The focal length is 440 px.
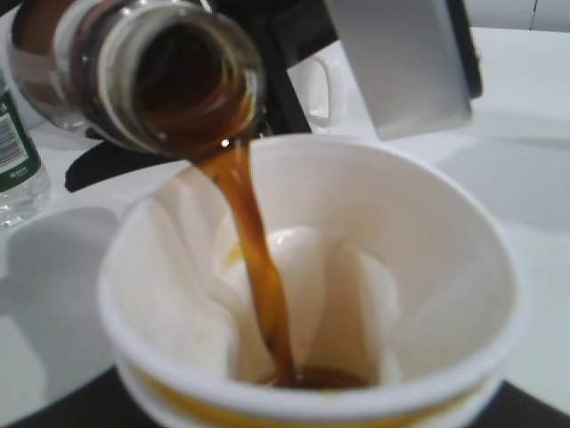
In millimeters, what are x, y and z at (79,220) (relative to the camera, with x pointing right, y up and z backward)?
(-127, -13, -273)

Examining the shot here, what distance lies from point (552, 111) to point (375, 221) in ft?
1.043

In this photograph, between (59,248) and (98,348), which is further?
(59,248)

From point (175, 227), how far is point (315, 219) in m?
0.036

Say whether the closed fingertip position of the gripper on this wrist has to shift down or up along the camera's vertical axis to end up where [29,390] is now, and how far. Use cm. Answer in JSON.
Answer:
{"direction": "down", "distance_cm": 4.7}

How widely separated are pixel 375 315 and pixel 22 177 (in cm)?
24.1

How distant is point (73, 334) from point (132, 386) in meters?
0.156

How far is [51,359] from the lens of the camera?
19.3 centimetres

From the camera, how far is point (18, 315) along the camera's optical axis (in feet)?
0.709

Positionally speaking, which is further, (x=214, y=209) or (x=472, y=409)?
(x=214, y=209)

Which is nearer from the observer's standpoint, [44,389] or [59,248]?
[44,389]

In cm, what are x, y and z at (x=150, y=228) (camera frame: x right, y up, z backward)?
(-2.6, -0.6, -8.6)

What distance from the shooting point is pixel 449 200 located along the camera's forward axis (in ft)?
0.287

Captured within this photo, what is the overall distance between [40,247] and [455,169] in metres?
0.262

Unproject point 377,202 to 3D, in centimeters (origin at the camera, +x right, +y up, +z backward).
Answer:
(2.1, -0.1, -10.1)

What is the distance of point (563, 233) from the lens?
0.781 ft

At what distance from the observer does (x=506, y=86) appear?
15.37 inches

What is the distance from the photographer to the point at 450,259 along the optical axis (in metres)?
0.087

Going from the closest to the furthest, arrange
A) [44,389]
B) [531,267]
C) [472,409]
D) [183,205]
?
[472,409]
[183,205]
[44,389]
[531,267]

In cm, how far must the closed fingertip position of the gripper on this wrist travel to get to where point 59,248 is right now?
18.7

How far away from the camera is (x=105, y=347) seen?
19.6 cm

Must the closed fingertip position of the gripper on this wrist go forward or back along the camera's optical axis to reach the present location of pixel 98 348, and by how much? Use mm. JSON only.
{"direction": "forward", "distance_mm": 76}

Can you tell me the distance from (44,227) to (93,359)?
0.114 m

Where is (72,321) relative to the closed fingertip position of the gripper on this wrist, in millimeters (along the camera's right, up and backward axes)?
(-103, -26, -89)

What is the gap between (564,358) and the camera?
180 millimetres

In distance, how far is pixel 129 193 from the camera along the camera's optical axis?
0.293 meters

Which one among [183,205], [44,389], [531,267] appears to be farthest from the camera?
[531,267]
